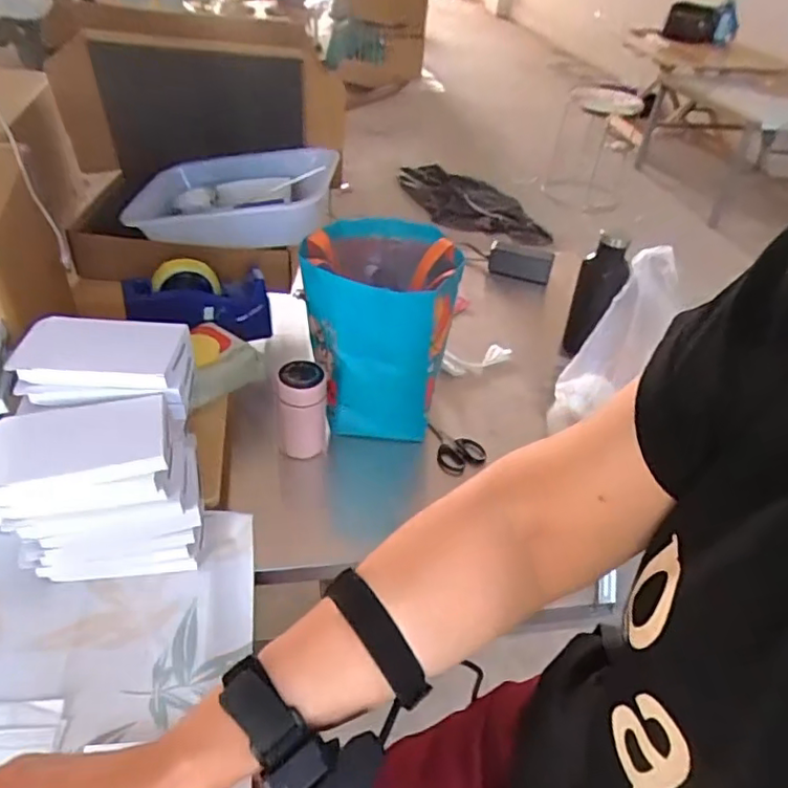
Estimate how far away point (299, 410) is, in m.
0.80
